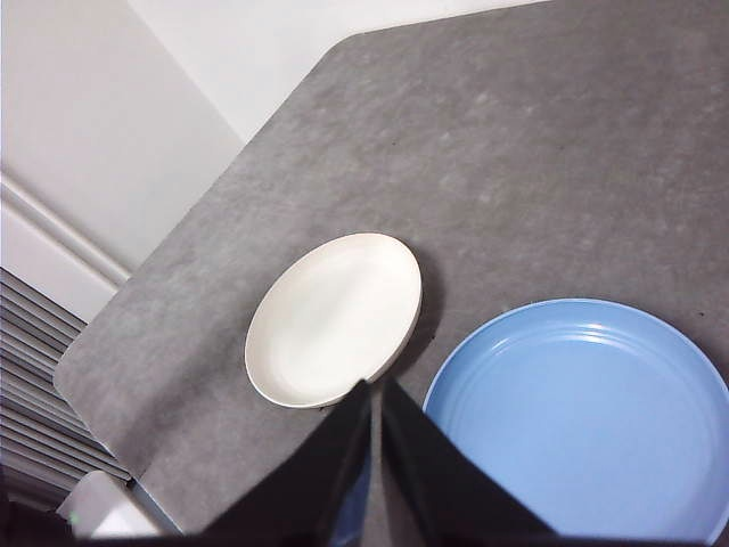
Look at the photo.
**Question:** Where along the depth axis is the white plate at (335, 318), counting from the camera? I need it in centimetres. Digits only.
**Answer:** 52.3

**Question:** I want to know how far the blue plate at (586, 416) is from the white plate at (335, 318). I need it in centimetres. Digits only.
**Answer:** 25.6

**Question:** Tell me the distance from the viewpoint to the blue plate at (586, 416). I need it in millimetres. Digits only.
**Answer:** 354

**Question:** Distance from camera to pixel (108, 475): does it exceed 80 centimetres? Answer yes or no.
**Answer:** No.

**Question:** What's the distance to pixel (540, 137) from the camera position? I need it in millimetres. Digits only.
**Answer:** 550

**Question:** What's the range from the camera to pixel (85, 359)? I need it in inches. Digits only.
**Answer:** 28.2

